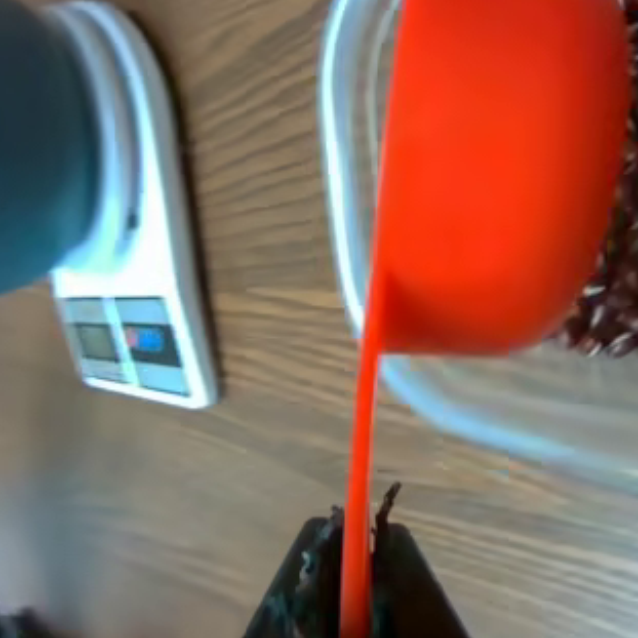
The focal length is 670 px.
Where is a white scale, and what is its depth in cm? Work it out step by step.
Position in the image: (128, 294)
Endpoints: (79, 0), (146, 398)
Apparent size = √((146 − 79)² + (398 − 0)²) = 404 px
Actual size ≈ 21.4 cm
Distance = focal length × actual size / apparent size = 670 × 21.4 / 404 = 35.5 cm
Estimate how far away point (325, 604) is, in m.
0.068
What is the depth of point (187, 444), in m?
0.391
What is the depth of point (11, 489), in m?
0.674
